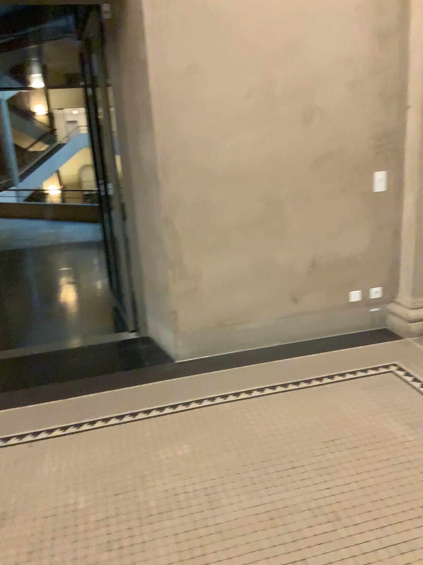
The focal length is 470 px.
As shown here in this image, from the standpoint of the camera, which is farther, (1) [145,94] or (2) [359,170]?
(2) [359,170]

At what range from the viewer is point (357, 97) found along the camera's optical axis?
3316mm

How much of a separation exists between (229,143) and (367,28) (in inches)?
47.7

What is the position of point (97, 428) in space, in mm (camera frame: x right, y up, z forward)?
(-648, -864, 2682)

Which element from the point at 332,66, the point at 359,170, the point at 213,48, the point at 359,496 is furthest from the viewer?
the point at 359,170

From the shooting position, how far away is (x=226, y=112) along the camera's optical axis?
312 cm

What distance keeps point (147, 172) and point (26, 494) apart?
2083mm

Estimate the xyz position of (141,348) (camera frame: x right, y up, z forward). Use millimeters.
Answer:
(-553, -575, 3742)

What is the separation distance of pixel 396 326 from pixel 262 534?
2276mm

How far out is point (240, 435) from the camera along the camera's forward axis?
8.34 ft

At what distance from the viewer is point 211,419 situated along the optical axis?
2.70 metres

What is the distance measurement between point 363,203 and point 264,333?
123 cm

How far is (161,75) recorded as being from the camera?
3.00m

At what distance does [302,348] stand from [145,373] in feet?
3.85

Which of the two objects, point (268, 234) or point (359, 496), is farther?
point (268, 234)

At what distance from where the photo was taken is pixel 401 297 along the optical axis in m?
3.68

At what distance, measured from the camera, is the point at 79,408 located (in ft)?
9.51

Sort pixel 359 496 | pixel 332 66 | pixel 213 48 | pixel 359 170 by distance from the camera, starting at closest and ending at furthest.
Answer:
pixel 359 496
pixel 213 48
pixel 332 66
pixel 359 170

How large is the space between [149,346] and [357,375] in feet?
5.28

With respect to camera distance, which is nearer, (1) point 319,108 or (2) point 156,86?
(2) point 156,86

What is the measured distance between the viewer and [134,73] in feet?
10.0

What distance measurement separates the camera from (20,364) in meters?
3.52

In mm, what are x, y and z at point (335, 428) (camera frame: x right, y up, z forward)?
(668, -815, 2529)
